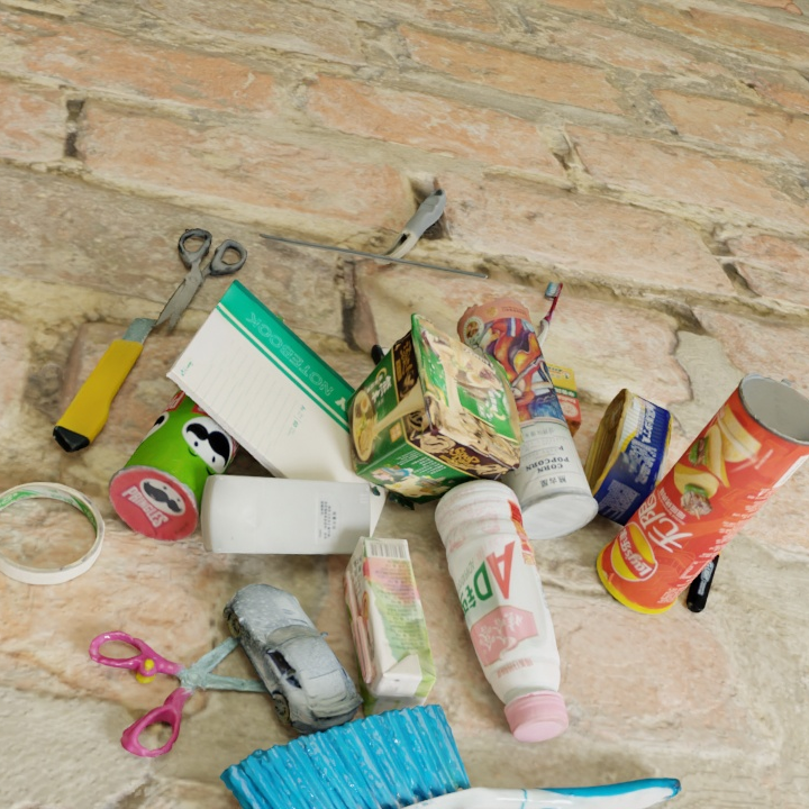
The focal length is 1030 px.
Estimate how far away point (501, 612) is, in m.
0.734
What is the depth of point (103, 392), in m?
0.867
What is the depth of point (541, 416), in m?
0.870
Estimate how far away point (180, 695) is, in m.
0.671
